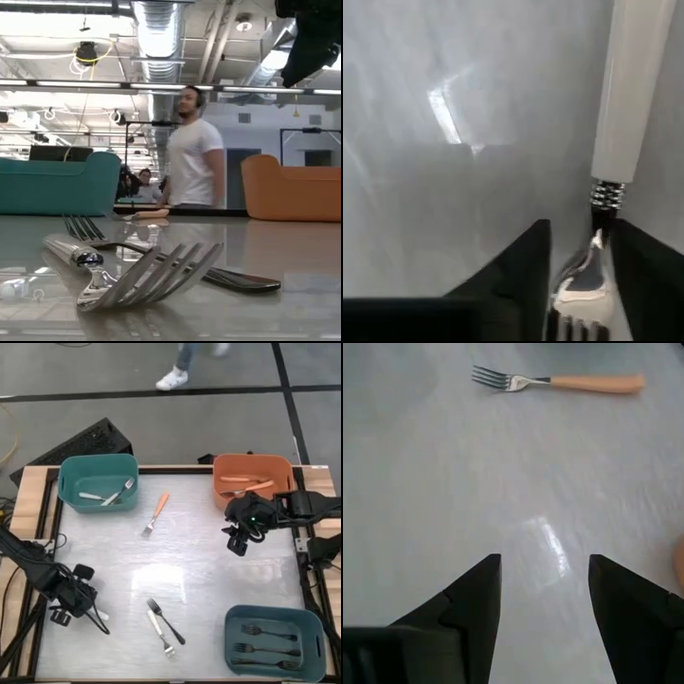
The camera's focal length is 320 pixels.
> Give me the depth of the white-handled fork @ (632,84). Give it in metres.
0.101 m
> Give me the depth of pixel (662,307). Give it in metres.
0.063 m
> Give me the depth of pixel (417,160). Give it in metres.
0.133 m
